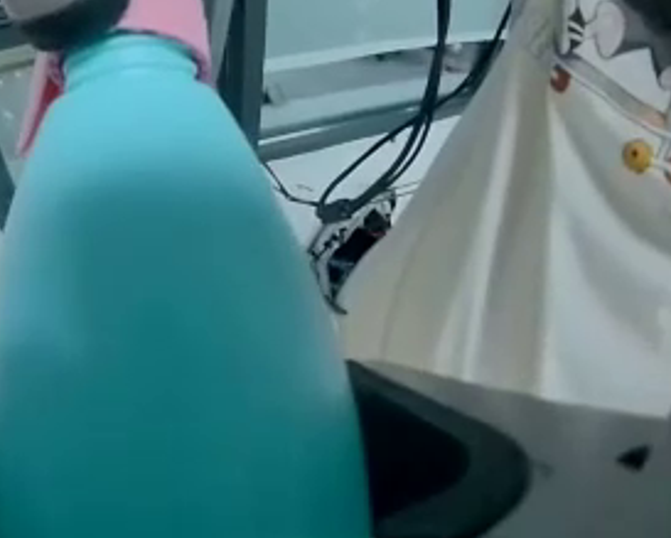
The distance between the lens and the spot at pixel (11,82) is 3.8 feet.
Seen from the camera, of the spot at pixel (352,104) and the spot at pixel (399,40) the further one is the spot at pixel (352,104).
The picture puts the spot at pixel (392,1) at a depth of 4.4 feet.
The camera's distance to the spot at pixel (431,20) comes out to 5.1 feet.
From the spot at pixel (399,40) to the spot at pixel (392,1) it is 0.6 feet.
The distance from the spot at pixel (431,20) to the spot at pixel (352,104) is 1.8 feet.
